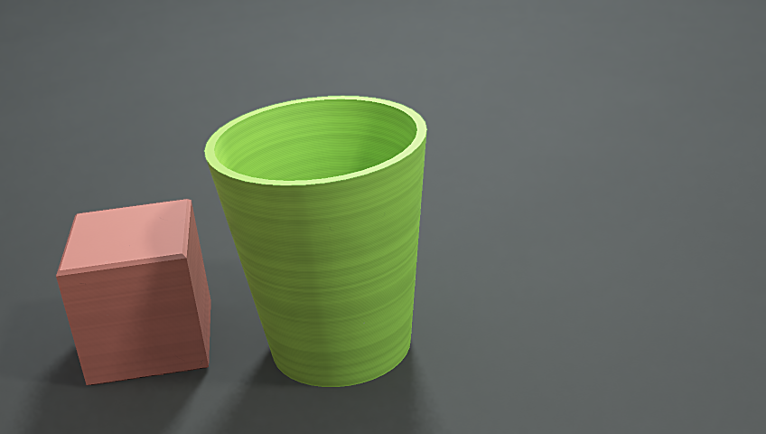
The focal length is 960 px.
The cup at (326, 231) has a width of 0.059 m.
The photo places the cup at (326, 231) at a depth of 0.290 m.
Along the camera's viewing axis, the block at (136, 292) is 0.324 m out.
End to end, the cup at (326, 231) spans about 0.100 m.
